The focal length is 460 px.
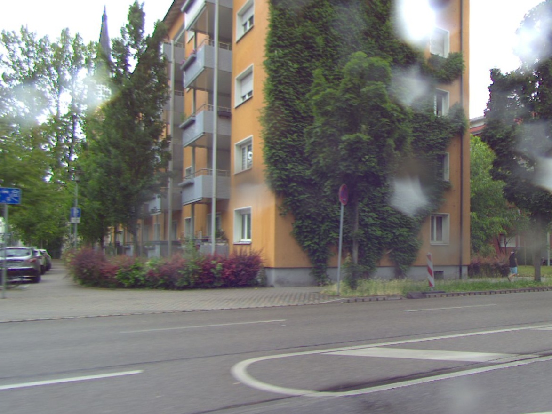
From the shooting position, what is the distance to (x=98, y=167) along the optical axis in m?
22.1

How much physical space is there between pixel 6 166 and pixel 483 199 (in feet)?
96.9

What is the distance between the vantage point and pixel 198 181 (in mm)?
20732

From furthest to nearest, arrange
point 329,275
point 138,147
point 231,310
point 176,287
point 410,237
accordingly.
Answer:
point 138,147 > point 410,237 > point 329,275 > point 176,287 > point 231,310

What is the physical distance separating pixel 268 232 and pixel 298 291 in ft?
10.0

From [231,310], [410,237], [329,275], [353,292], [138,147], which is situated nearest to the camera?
[231,310]

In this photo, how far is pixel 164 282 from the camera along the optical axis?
1622 cm

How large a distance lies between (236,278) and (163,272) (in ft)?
7.91

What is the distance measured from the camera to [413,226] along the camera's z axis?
19.5 metres

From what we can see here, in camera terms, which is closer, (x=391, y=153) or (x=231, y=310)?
(x=231, y=310)

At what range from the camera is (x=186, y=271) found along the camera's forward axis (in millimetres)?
15975

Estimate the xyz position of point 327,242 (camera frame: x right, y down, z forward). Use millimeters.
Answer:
(1995, 1312, 17685)

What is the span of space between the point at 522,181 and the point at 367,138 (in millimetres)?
9716

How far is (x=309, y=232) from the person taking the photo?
56.5ft

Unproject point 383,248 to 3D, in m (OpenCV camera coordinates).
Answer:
(4.47, 1.65, 18.91)

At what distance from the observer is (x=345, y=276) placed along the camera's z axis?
14489 mm

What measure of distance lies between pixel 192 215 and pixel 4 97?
898cm

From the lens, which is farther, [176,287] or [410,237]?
[410,237]

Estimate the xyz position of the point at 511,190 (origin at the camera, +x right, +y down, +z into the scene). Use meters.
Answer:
(9.87, -0.68, 18.42)

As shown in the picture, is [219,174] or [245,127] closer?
[245,127]

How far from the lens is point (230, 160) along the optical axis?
20853mm

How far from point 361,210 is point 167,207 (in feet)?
43.1

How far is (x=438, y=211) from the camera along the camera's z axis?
2043 cm
